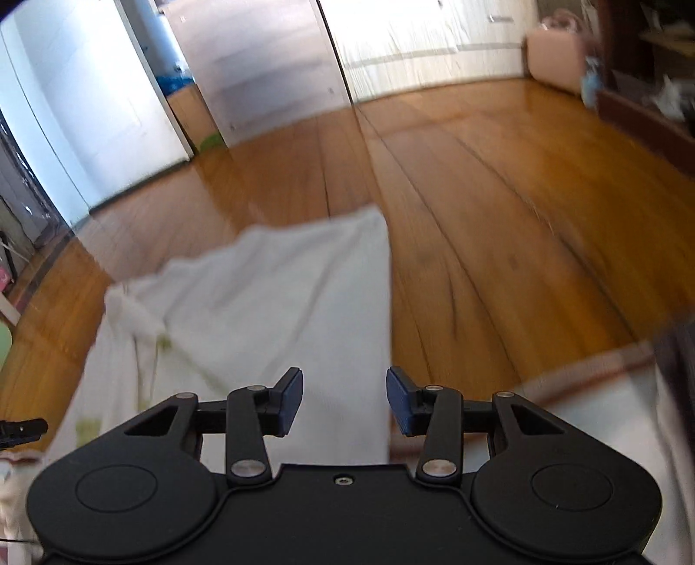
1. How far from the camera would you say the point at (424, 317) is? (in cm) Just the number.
29.5
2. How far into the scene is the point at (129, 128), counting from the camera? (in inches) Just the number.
35.7
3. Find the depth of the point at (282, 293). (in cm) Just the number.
36.7
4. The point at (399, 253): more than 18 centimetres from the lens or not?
Yep
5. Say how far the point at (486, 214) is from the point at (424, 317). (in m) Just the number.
0.181
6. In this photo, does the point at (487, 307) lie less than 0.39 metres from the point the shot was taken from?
Yep
